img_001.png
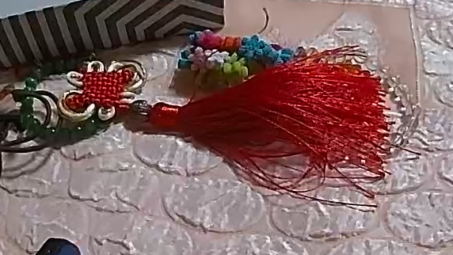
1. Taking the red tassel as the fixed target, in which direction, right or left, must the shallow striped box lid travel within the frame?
right
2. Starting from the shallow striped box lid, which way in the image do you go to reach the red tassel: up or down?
down
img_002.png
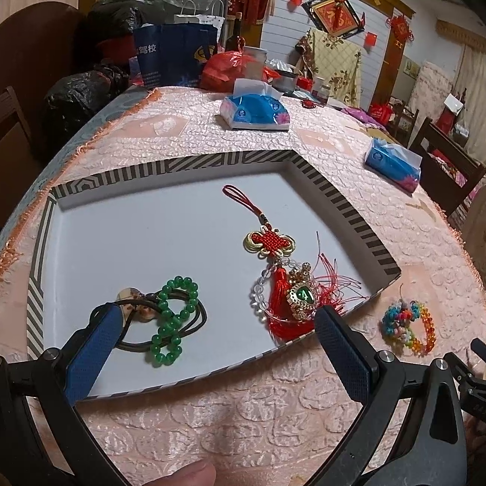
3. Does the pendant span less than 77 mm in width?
yes
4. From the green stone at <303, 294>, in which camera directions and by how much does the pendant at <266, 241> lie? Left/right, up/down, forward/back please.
left by 23 mm, then up by 44 mm, then forward by 48 mm
